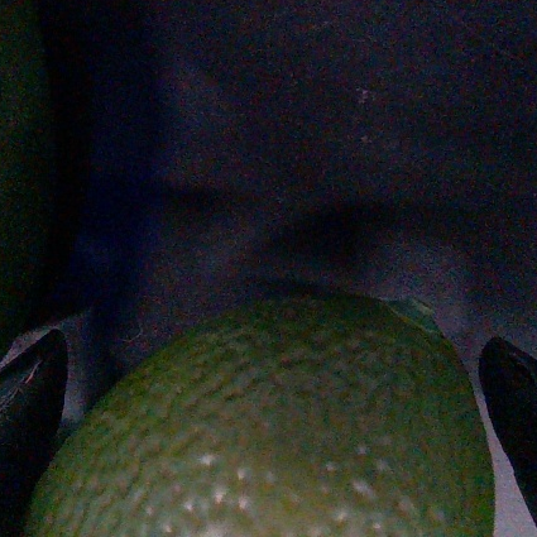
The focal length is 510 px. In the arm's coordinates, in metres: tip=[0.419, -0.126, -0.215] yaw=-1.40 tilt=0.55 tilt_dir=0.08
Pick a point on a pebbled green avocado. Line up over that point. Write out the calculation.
Pebbled green avocado: pixel (269, 423)
Spot straight below the gripper: (271, 352)
Gap right in the picture: about -0.006 m
Gap up in the picture: about 0.000 m
Picture right, in the arm's axes = (cos(yaw), sin(yaw)) = (cos(-1.40), sin(-1.40)) = (0.170, -0.985)
Picture up, in the arm's axes = (-sin(yaw), cos(yaw)) = (0.985, 0.170)
Move = gap right * picture right + gap up * picture up = -0.006 * (0.170, -0.985) + 0.000 * (0.985, 0.170) = (-0.001, 0.006) m
Target = tip + move = (0.419, -0.126) + (-0.001, 0.006) = (0.418, -0.120) m
Length of the move = sqrt((-0.001)^2 + 0.006^2) = 0.006 m
Lined up before moving (within 0.02 m)? 0.006 < 0.02, so yes
